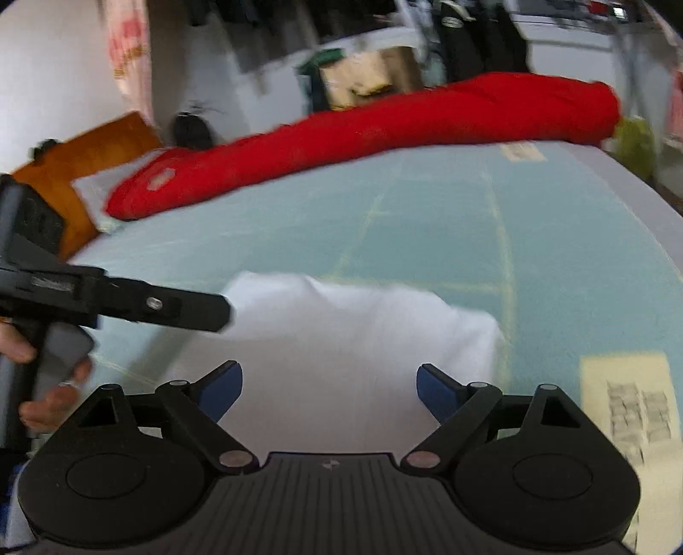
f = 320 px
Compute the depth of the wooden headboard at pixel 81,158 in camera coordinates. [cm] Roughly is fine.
approximately 111 centimetres

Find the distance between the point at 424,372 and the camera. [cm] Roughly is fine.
approximately 13 centimetres

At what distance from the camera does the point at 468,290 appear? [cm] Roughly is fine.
approximately 23 centimetres

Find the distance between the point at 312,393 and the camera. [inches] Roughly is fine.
approximately 7 inches

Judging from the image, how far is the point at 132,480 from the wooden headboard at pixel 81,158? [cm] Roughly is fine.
approximately 177 centimetres

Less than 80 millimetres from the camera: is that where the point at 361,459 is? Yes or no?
yes

